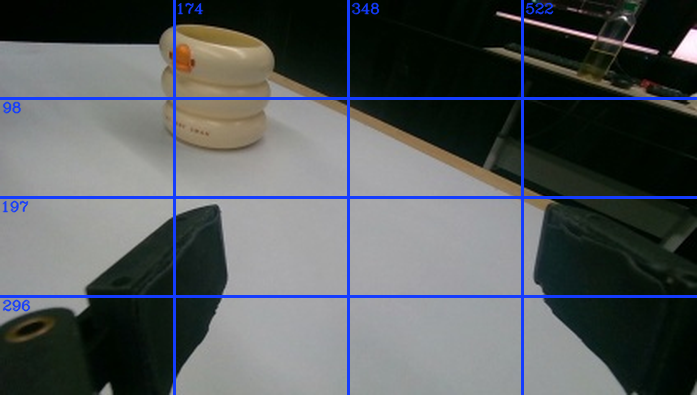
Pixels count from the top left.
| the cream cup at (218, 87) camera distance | 0.321 meters |
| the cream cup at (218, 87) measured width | 0.098 meters |
